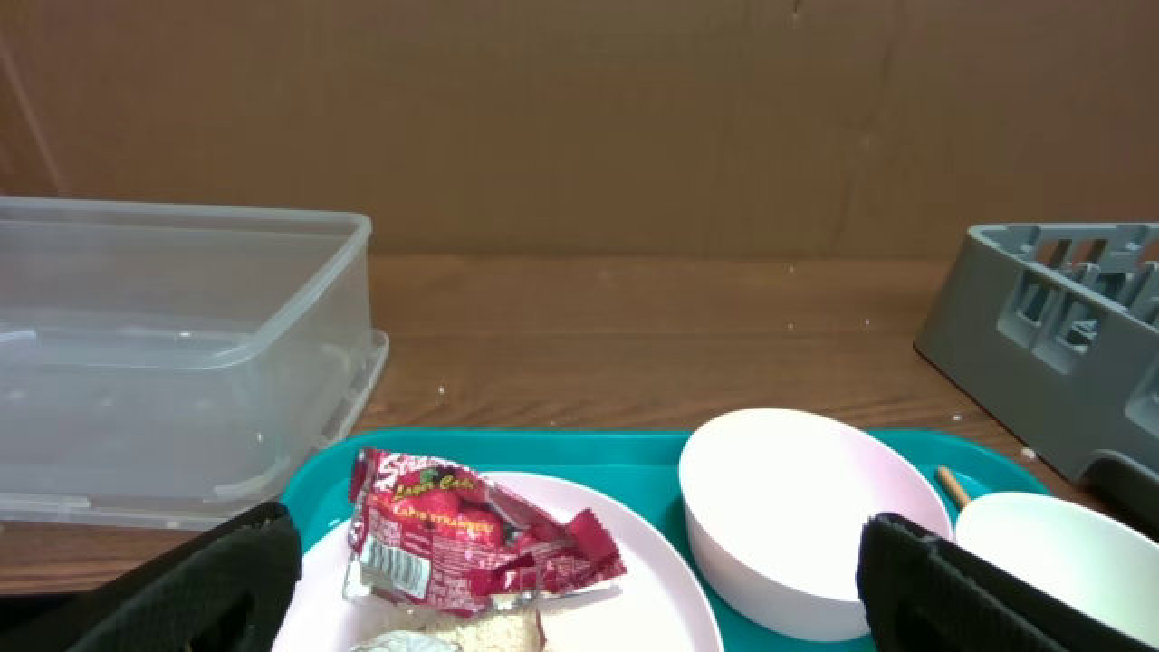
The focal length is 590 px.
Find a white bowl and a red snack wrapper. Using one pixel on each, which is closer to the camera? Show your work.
White bowl: at (790, 477), depth: about 32.0 cm
Red snack wrapper: at (457, 544), depth: about 26.7 cm
Comparison: 26.7 < 32.0
Closer to the camera: red snack wrapper
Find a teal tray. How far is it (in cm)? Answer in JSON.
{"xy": [622, 462], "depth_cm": 34.6}
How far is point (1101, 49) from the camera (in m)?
0.560
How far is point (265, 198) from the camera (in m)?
0.574
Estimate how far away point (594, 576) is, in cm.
25.7
